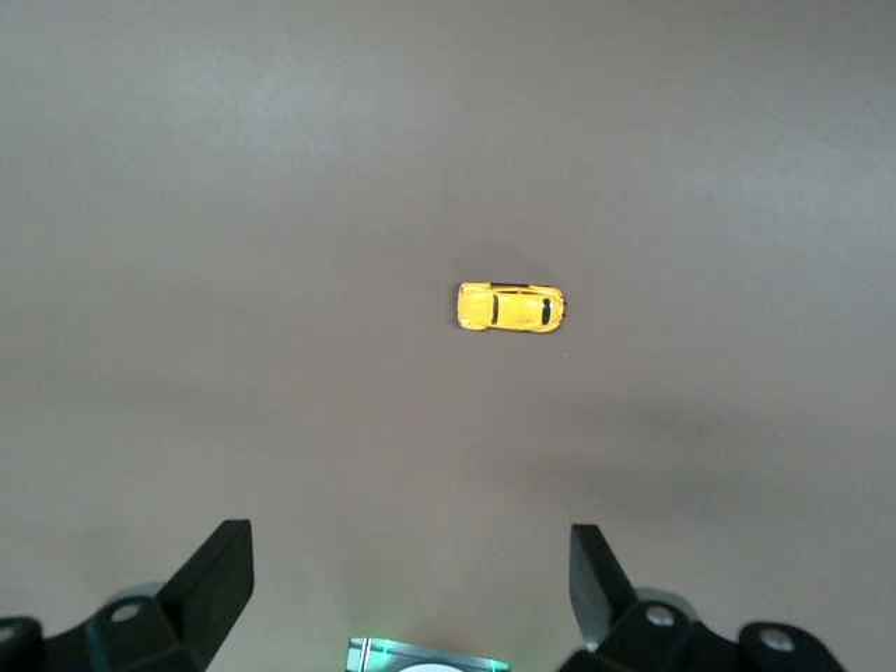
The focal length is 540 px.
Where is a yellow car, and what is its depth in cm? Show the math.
Pixel: (486, 307)
Edge pixels: (457, 305), (562, 309)
Size in the image = sqrt((562 - 457)^2 + (309 - 305)^2) = 105 px
Physical size ≈ 10.3 cm
Depth = focal length * physical size / size in the image = 540 * 10.3 / 105 = 53.0 cm
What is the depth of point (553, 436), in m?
0.586
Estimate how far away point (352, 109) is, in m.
0.528
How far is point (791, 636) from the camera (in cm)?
9.5
